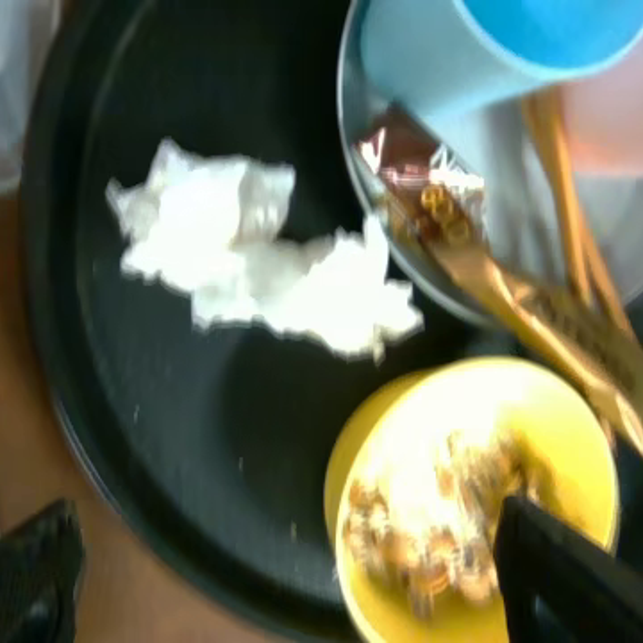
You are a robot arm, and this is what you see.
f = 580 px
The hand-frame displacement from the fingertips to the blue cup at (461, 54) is 52 mm to the right, 68 mm up and 124 mm forward.
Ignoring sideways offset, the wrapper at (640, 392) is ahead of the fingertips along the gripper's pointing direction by 116 mm.
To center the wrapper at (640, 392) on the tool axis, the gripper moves 133 mm to the right and 49 mm down.
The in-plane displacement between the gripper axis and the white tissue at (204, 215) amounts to 29 mm to the left and 20 mm up.
